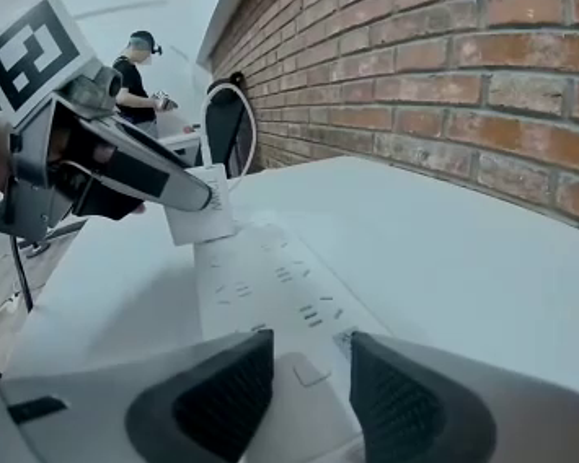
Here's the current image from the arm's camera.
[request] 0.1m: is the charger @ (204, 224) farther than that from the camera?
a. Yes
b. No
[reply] a.
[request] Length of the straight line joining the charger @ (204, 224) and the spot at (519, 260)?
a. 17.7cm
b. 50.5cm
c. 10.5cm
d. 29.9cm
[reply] d.
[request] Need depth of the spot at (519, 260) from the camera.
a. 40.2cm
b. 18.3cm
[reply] b.
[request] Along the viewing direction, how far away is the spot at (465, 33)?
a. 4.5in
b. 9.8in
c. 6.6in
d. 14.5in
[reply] b.
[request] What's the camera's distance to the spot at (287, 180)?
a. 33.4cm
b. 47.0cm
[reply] b.
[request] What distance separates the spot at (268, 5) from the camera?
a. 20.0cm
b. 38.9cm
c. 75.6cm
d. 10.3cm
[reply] c.
